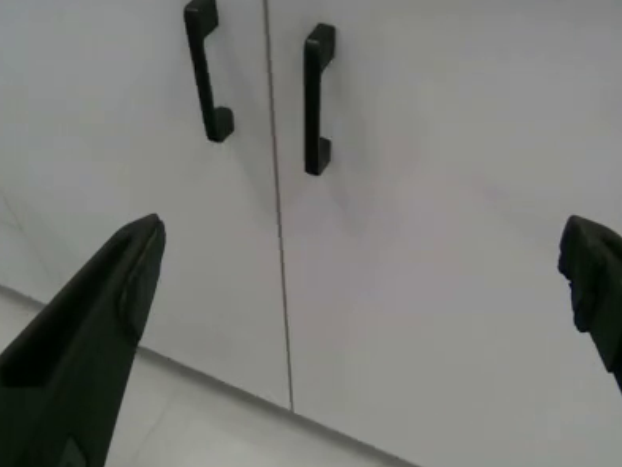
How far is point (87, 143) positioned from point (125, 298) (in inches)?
16.70

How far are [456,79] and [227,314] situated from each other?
397 millimetres

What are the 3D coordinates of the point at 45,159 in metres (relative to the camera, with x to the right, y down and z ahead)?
(-0.269, -0.075, 0.534)

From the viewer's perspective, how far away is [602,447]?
1.402 ft

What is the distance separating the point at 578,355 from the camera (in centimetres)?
37.4

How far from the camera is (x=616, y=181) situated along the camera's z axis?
268 millimetres

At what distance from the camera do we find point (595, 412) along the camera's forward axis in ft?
1.320

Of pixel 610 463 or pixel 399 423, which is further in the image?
pixel 399 423

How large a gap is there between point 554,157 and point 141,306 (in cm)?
24.2

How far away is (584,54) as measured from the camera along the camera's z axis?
0.235 m

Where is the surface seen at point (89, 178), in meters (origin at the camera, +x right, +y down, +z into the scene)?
(-0.219, -0.055, 0.519)

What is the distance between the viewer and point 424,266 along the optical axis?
38.2cm

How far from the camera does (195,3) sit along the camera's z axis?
0.312 m

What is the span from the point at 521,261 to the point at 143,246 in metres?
0.283

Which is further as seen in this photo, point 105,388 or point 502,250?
point 502,250

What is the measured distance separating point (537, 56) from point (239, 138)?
21.2cm

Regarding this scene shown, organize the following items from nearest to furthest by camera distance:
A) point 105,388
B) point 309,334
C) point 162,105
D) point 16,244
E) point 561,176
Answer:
point 105,388
point 561,176
point 162,105
point 309,334
point 16,244

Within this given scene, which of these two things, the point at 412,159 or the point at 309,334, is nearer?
the point at 412,159

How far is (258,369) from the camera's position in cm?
65.4

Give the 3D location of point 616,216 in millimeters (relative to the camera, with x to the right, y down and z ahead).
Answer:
(170, -10, 281)

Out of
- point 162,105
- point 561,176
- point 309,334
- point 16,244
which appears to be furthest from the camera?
point 16,244

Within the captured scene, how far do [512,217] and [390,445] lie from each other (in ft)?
1.382

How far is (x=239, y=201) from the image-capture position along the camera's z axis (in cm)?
43.4
